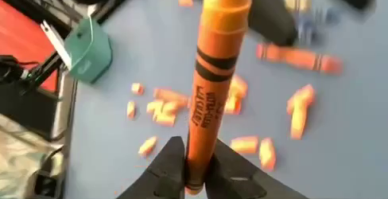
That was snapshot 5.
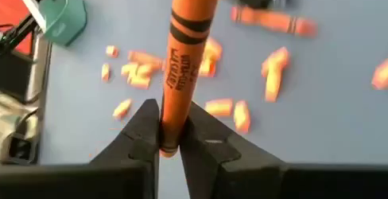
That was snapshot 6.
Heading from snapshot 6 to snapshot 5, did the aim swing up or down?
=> up
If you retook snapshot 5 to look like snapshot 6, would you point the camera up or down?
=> down
